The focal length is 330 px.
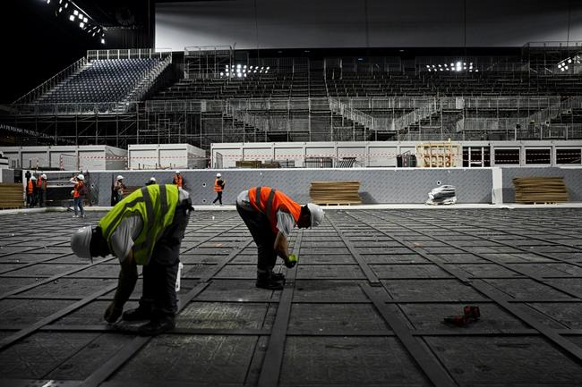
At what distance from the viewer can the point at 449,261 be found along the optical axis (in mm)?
5262

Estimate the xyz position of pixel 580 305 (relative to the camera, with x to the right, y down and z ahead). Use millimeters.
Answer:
(2892, 1117, 3318)

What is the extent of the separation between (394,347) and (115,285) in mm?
3386

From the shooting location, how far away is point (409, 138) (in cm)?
2378

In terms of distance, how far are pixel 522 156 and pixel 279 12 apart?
2560 centimetres

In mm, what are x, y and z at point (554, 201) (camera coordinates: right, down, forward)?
(13338, 408, 16812)

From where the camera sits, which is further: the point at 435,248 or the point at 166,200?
the point at 435,248

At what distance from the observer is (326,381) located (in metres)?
2.05

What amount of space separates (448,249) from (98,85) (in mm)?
36008

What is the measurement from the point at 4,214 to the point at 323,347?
18056 mm

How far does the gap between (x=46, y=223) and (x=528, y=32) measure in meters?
41.6

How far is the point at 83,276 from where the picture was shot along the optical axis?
180 inches

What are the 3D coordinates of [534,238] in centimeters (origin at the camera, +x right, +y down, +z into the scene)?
(533, 98, 729)

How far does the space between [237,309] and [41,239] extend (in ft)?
22.6

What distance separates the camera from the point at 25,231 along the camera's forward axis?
9.34 m

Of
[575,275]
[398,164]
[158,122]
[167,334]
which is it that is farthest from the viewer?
[158,122]

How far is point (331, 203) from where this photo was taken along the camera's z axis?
17.9 m

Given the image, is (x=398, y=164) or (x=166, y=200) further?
(x=398, y=164)

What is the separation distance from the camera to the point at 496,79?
3125 cm

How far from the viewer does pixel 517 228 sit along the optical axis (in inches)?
354

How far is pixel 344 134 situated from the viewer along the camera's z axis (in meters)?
24.6

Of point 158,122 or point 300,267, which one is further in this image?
point 158,122

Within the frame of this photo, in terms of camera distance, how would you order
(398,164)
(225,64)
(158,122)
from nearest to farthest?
(398,164), (158,122), (225,64)
